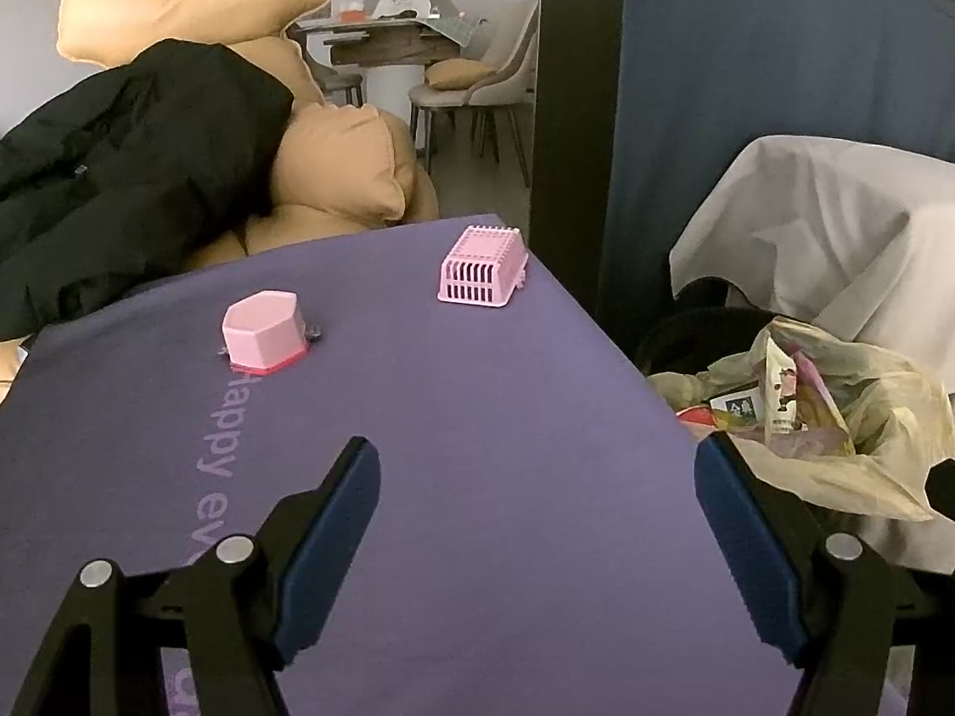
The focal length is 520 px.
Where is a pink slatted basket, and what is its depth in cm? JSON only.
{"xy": [483, 266], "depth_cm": 39.7}
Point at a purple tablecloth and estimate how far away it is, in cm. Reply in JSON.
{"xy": [456, 453], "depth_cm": 27.6}
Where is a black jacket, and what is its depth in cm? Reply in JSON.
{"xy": [107, 181], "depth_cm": 50.0}
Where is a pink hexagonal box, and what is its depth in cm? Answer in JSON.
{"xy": [262, 334], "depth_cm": 32.3}
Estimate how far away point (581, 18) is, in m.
0.587
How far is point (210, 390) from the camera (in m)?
0.314
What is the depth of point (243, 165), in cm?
60.4
